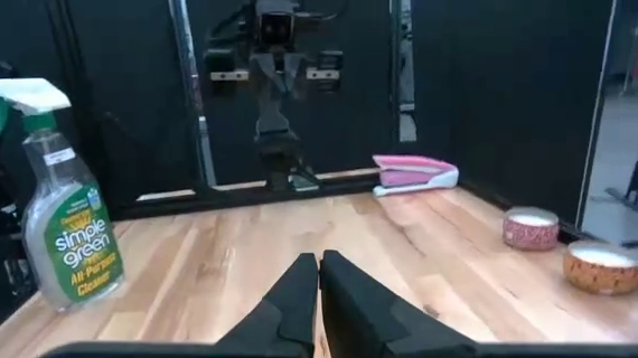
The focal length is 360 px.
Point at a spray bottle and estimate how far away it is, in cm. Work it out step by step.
Location: (67, 227)
Opposite edges: (13, 78), (90, 300)
Apparent span = sqrt((90 - 13)^2 + (300 - 78)^2) = 235 px
Physical span: about 26.9 cm
Distance = focal length * physical span / apparent span = 360 * 26.9 / 235 = 41.2 cm
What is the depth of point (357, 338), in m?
0.070
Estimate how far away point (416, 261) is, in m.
0.476
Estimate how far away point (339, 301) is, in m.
0.081
